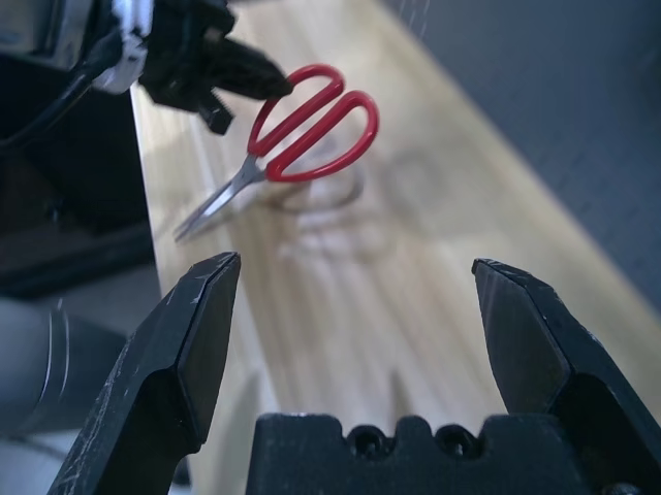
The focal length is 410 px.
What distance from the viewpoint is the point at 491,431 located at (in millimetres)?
61

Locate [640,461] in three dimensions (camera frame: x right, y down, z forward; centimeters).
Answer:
(5.0, 3.4, 6.5)

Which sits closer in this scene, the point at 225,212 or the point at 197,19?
the point at 197,19

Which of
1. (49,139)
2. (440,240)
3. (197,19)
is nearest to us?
(197,19)

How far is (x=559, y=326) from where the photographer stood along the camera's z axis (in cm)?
8.6

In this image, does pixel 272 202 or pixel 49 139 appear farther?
pixel 49 139

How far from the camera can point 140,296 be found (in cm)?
94.3

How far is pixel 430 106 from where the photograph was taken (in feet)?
1.204

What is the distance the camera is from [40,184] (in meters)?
1.134

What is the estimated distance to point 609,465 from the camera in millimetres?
70

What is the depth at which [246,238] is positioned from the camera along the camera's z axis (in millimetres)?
296

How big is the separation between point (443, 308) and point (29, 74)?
0.767 meters

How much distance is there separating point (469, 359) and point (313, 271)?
4.39 inches

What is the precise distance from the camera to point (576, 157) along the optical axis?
276mm

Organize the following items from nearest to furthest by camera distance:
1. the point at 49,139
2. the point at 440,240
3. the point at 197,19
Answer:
the point at 197,19 → the point at 440,240 → the point at 49,139

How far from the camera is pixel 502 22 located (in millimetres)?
297

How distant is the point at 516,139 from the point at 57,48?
0.312 meters

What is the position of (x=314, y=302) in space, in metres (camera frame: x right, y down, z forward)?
(-0.006, 0.037, 0.266)

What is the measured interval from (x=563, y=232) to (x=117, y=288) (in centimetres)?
94.2

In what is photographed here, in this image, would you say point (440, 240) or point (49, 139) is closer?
point (440, 240)

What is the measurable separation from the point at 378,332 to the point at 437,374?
41 millimetres

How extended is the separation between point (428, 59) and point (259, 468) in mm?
422

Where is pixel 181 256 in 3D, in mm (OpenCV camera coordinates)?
(-100, 8, 290)
